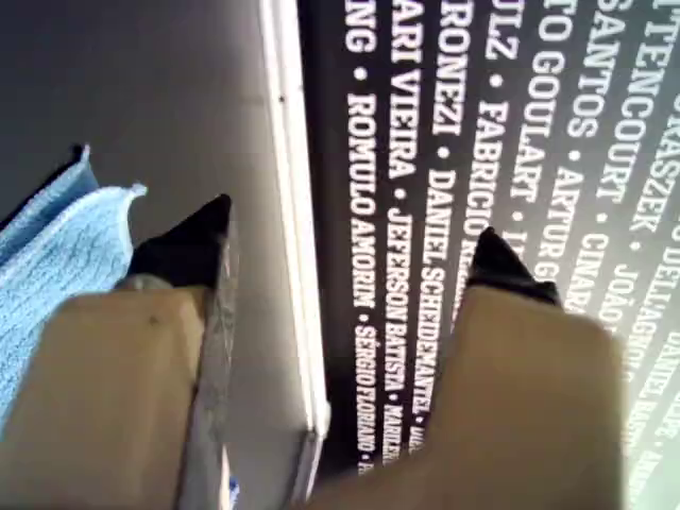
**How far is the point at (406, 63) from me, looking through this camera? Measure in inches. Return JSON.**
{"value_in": 21.3}

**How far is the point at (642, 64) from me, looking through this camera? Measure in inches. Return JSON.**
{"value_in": 19.8}

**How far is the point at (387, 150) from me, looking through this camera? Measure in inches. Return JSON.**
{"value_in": 23.8}

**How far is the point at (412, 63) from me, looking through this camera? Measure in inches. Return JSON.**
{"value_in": 21.2}

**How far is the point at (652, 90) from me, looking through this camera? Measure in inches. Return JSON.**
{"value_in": 20.2}

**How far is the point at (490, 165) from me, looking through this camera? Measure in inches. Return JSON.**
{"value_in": 23.4}

